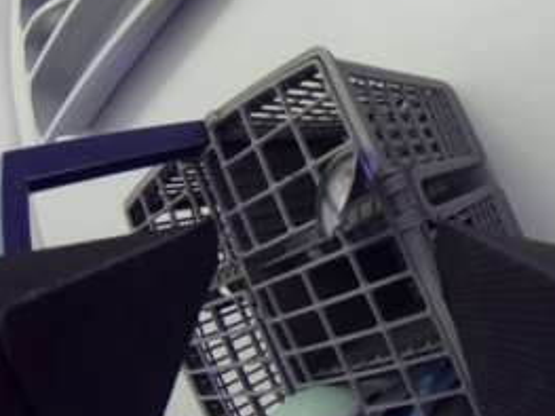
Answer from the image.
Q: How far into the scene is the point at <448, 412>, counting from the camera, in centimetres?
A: 14.5 cm
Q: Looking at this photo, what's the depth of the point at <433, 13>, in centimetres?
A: 23.9 cm
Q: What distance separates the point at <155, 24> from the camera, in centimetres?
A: 37.7 cm
